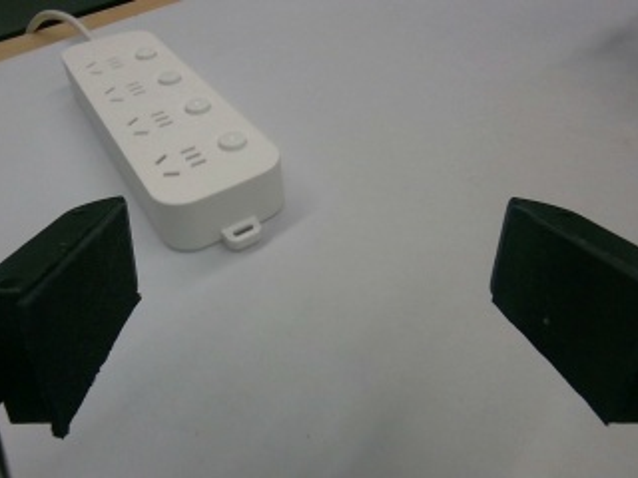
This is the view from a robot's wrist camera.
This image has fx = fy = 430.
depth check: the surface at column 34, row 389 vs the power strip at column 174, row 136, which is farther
the power strip at column 174, row 136
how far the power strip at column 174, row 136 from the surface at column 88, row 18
35.5 centimetres
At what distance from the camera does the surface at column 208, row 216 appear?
20.0 centimetres
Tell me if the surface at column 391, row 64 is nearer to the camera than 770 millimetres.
yes
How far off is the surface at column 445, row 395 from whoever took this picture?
16.8 centimetres
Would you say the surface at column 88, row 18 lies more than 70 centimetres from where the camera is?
no
